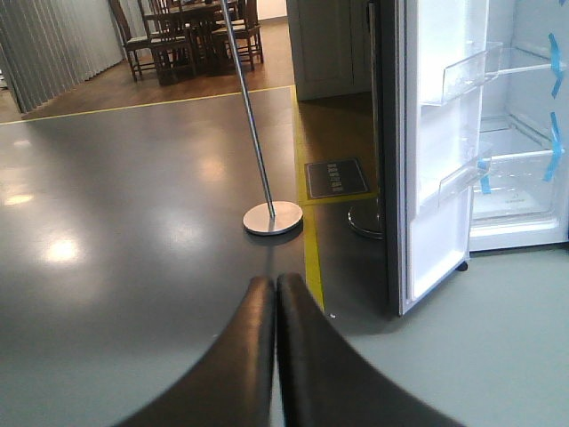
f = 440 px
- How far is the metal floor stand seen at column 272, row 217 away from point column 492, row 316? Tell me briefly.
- Looks like 95 cm.
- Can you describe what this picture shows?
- An open, empty white fridge stands on a shiny floor beside a pole on a round base, with a wooden table and chairs in the background and dark gripper parts at the bottom.
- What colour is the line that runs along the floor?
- The line on the floor is yellow.
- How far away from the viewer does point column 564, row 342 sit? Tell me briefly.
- Maybe 117 cm.
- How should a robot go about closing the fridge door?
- It should push the door gently and steadily along its swing, keeping clear of the clear plastic bins.
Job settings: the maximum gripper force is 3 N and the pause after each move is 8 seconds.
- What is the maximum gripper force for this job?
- The maximum gripper force is 3 N.
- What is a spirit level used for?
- A spirit level is used to check whether a surface is perfectly horizontal or vertical.
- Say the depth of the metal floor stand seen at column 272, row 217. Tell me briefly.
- About 195 cm from the camera.
